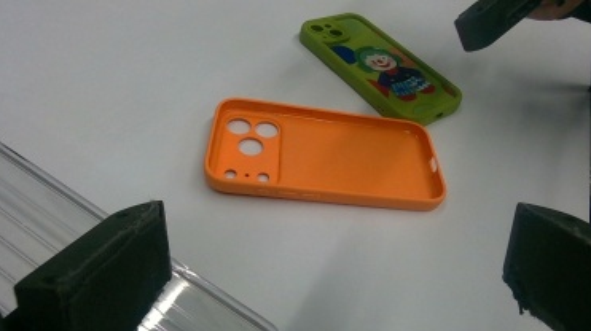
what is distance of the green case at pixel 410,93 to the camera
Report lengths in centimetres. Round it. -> 28
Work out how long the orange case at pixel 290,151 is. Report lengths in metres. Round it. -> 0.15
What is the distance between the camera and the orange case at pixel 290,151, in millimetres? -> 232
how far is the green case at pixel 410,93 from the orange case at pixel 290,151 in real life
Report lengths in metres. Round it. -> 0.12
